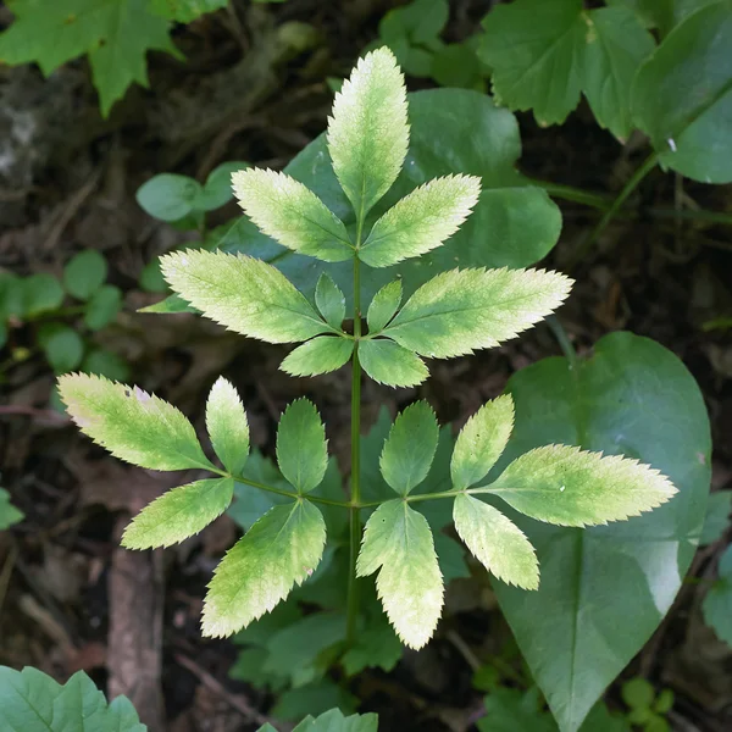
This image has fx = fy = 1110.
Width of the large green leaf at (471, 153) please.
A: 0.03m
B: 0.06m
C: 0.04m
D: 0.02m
B
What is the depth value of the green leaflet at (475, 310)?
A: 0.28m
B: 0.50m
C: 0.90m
A
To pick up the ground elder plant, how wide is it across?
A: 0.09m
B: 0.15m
B
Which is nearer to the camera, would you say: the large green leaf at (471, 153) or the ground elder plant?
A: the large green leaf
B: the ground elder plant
B
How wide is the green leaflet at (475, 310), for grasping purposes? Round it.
0.02m
